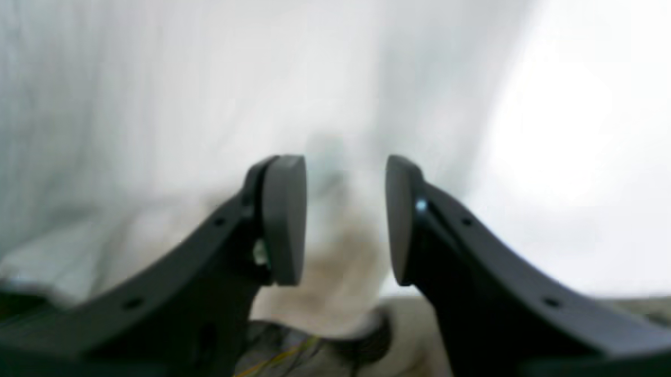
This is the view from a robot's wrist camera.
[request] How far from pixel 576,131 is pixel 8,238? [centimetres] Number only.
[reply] 31.8
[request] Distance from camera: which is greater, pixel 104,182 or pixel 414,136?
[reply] pixel 104,182
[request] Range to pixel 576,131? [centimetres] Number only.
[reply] 14.2
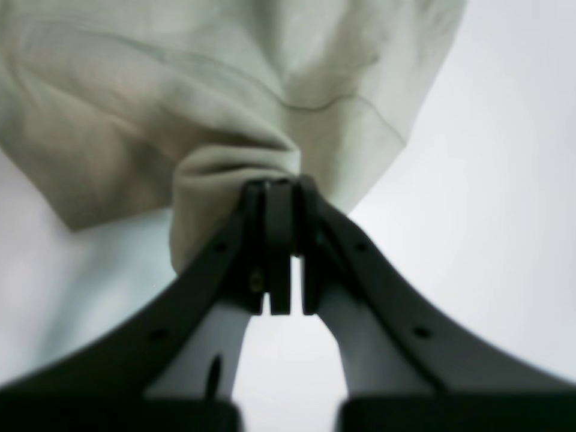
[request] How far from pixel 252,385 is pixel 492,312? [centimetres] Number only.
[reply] 21.3
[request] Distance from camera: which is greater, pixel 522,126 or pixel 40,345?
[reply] pixel 522,126
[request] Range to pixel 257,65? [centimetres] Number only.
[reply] 15.3
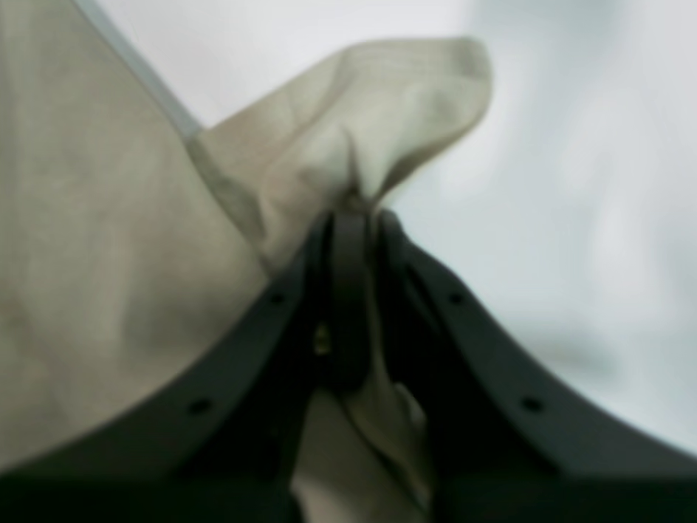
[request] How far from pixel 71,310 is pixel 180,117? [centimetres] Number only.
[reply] 7.0
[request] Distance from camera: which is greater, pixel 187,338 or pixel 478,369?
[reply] pixel 187,338
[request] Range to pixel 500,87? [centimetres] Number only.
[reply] 11.7
